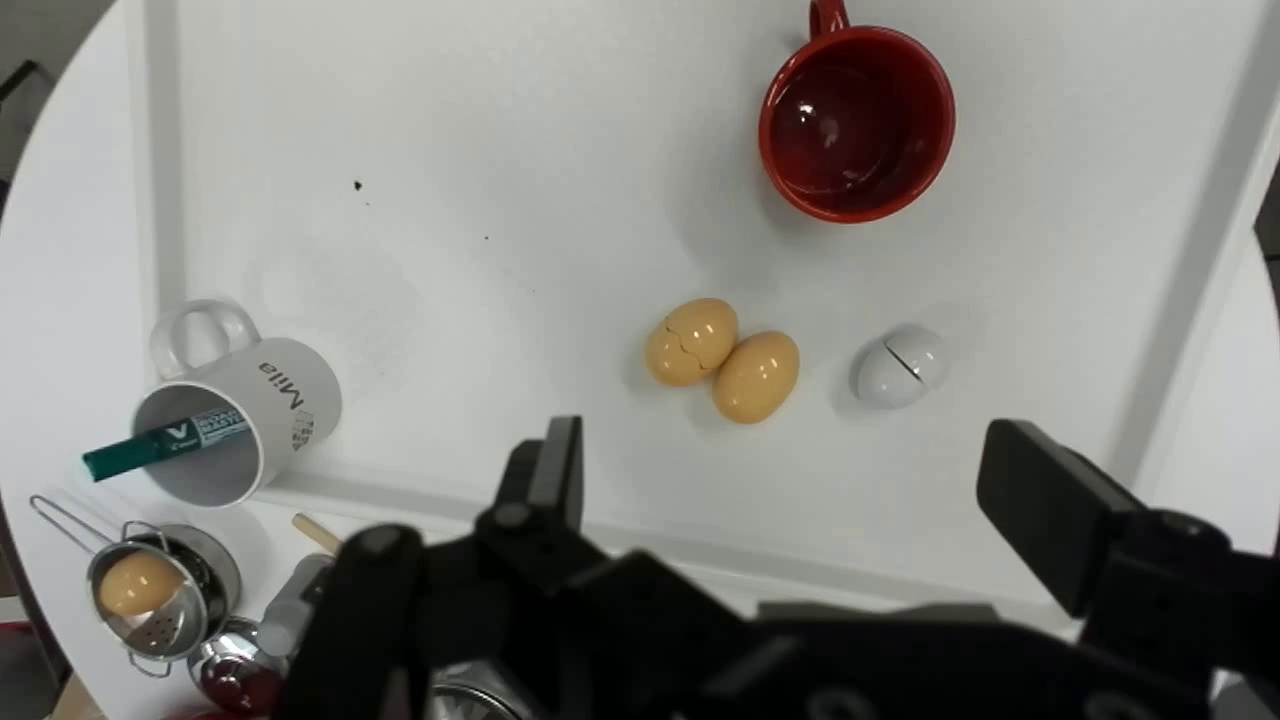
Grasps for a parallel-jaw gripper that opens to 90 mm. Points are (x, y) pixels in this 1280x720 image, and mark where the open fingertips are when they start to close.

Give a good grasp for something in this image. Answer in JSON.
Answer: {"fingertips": [[695, 411], [764, 302]]}

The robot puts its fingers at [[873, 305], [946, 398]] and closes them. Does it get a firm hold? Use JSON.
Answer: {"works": true}

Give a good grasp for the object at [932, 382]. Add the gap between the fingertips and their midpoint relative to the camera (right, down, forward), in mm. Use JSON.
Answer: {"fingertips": [[846, 324], [938, 406]], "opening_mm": 78, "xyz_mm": [156, 3, 451]}

